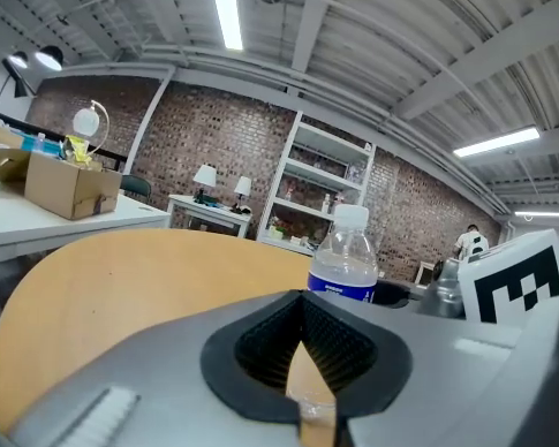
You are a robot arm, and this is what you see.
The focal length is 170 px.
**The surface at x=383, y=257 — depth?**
2.43 m.

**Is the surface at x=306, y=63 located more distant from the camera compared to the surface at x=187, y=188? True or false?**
False.

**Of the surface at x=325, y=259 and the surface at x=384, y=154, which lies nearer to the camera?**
The surface at x=325, y=259.

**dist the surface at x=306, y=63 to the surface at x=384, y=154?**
1.73 m.

